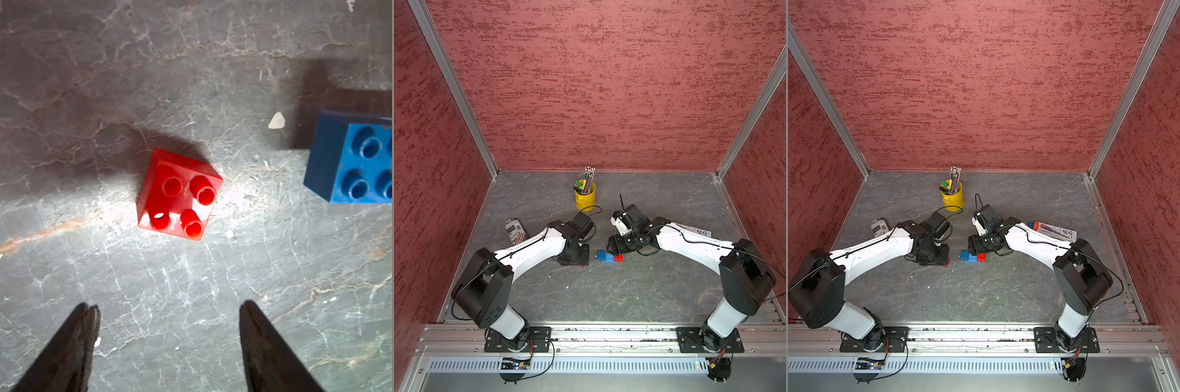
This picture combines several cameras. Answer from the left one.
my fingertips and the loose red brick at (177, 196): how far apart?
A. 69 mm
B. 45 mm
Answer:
B. 45 mm
